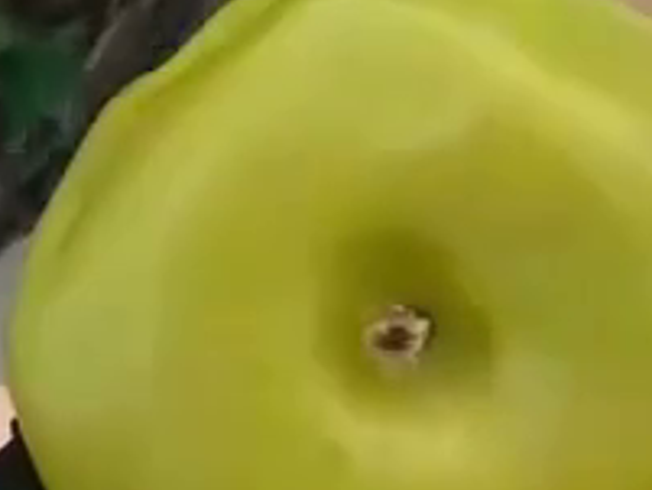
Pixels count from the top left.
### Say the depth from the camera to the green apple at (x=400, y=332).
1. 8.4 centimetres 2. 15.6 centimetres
1.

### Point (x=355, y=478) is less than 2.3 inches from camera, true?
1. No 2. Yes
1.

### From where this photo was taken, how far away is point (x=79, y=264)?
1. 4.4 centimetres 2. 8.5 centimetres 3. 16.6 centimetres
2.

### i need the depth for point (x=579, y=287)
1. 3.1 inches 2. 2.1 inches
1.

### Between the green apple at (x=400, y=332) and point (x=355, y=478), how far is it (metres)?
0.012 metres.

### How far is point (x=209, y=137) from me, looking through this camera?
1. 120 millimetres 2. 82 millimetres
2.

